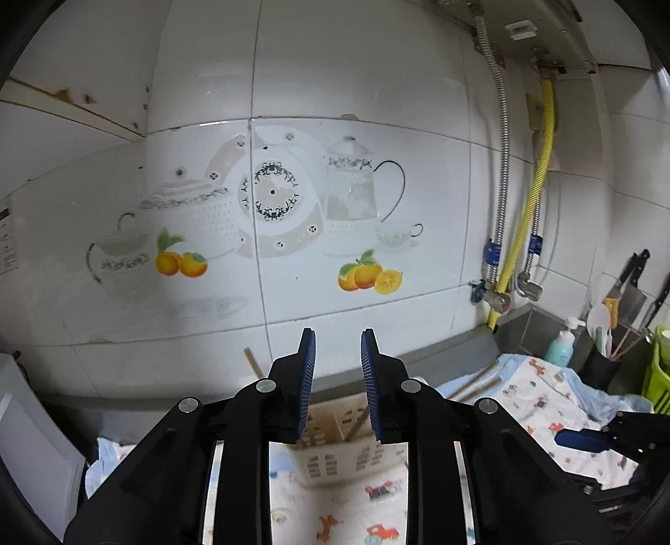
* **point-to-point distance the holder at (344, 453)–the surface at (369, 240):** 10.5 in.
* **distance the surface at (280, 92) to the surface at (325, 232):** 7.0 in.
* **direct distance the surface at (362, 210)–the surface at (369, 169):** 2.1 in.
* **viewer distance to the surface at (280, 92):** 9.3 in.
